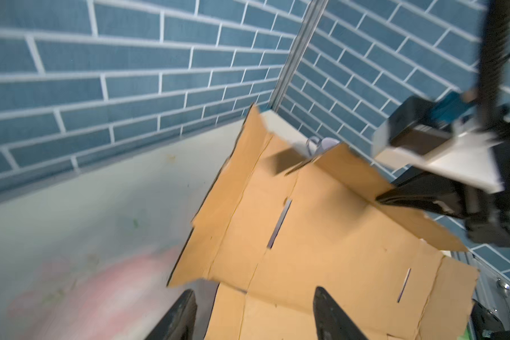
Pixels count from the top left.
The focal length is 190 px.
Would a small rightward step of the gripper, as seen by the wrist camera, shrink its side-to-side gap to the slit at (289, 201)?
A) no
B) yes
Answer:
B) yes
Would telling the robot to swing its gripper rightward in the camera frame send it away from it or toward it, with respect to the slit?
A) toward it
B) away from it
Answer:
A) toward it
